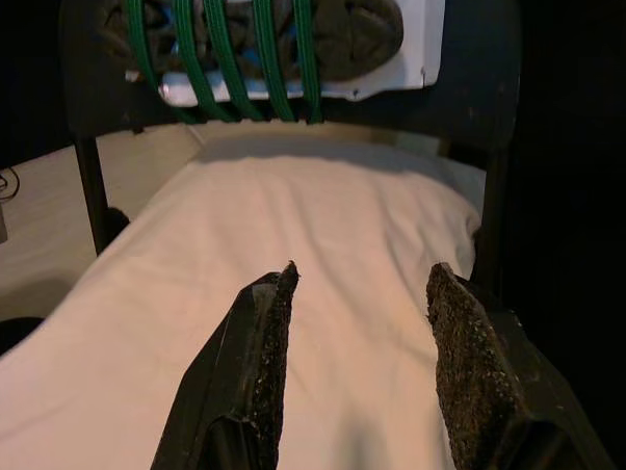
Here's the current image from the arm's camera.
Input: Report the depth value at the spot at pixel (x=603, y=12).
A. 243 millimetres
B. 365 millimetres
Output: B
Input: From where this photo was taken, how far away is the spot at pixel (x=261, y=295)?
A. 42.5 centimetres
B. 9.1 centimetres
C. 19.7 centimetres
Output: B
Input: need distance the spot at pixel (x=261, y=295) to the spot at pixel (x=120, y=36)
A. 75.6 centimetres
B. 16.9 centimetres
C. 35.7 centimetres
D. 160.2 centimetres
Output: C
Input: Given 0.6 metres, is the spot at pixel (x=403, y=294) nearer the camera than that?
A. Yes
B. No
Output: A
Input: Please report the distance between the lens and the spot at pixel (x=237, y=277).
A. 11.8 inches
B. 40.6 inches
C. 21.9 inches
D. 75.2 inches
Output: A
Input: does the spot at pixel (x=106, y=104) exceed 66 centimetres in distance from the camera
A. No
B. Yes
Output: A
